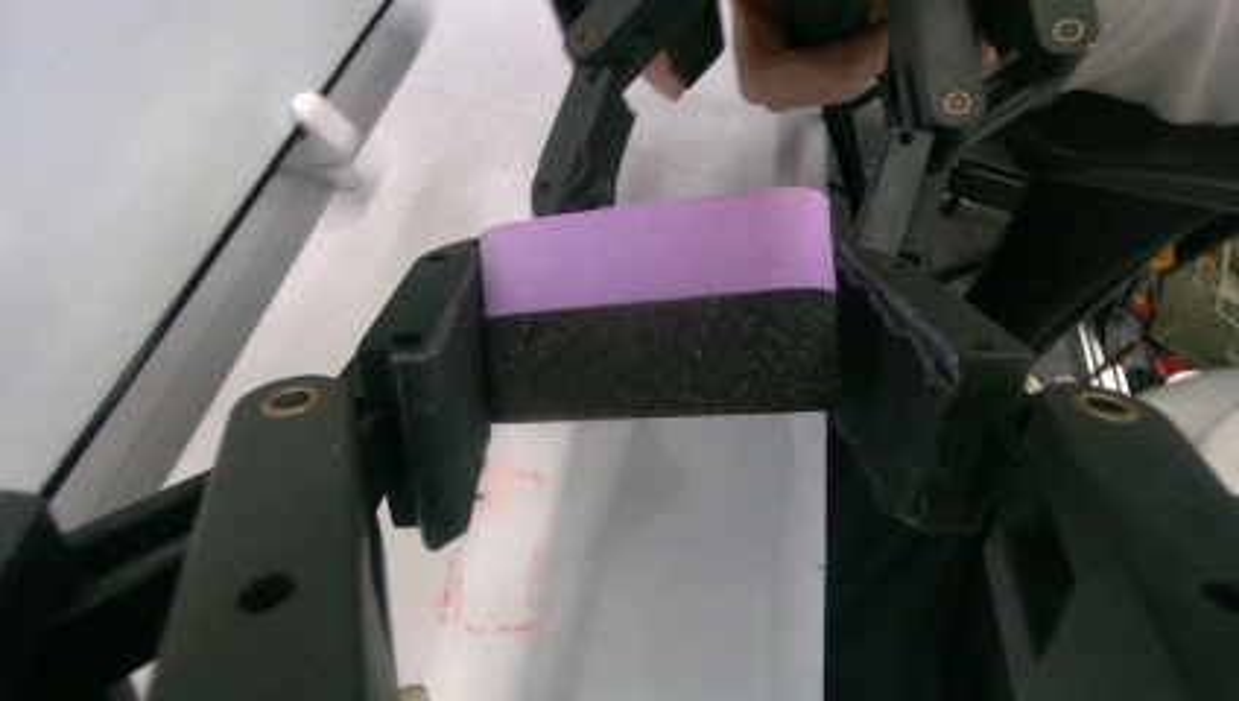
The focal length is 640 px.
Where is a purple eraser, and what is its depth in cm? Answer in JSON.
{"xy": [729, 243], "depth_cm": 9.8}
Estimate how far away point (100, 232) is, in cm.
15.3
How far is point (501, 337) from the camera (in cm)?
10.2
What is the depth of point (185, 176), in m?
0.17
